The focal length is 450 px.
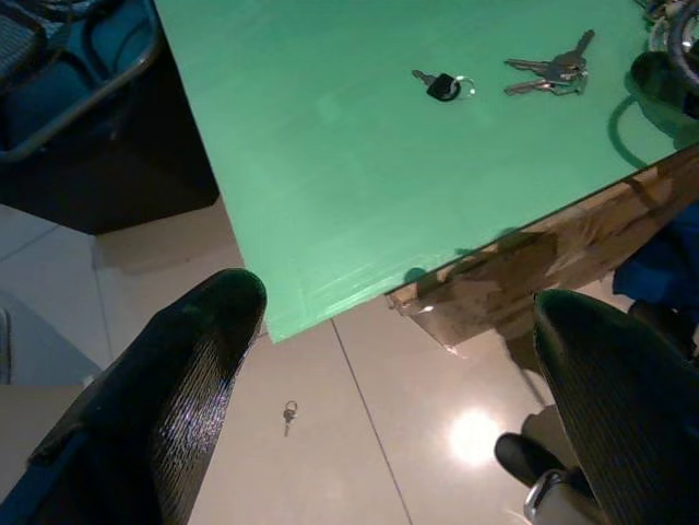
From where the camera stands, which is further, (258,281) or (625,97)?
(625,97)

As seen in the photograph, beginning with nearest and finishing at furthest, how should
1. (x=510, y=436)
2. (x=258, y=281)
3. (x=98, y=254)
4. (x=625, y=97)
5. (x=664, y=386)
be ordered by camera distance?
(x=664, y=386)
(x=258, y=281)
(x=625, y=97)
(x=510, y=436)
(x=98, y=254)

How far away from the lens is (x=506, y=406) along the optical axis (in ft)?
2.445

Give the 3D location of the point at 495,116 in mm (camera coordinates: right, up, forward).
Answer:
(98, 106, 306)

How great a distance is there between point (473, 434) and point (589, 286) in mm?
322

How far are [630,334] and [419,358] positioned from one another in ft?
2.432

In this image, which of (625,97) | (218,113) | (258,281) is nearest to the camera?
(258,281)

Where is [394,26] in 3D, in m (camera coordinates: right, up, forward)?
(0.031, 0.189, 0.343)

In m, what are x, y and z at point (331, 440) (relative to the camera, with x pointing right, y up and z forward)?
(-0.043, -0.315, 0.804)

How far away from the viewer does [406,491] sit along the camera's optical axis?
753 millimetres

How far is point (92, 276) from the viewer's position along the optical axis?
1018 millimetres

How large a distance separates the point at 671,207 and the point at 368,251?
0.306 m

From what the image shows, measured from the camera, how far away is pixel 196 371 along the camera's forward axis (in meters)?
0.071

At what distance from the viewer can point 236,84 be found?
0.370m

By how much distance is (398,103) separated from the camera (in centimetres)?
32.7

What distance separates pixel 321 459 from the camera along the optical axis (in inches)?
31.51

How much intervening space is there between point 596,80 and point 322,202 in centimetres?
20.5

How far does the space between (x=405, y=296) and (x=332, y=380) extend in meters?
0.534

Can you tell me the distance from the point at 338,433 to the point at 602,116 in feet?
2.239

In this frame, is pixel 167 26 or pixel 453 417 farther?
pixel 453 417

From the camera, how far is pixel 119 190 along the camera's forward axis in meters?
0.865

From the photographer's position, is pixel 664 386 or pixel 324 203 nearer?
pixel 664 386

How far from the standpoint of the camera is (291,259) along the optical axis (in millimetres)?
321
